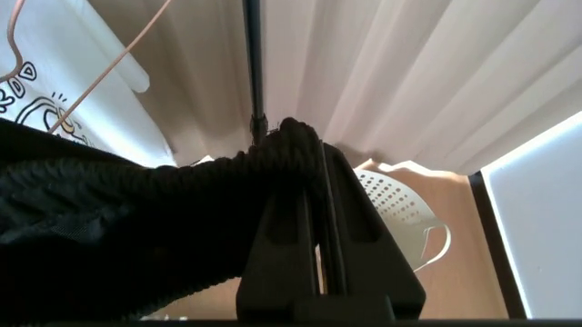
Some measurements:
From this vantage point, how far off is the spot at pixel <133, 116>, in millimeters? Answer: 759 millimeters.
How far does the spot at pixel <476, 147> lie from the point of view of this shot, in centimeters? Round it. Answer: 124 centimeters.
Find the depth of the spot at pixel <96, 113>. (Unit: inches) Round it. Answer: 27 inches.
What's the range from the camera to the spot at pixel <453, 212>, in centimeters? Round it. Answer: 141 centimeters.
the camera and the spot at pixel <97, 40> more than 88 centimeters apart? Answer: No.
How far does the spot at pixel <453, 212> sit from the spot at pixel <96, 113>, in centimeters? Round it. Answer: 146 centimeters.
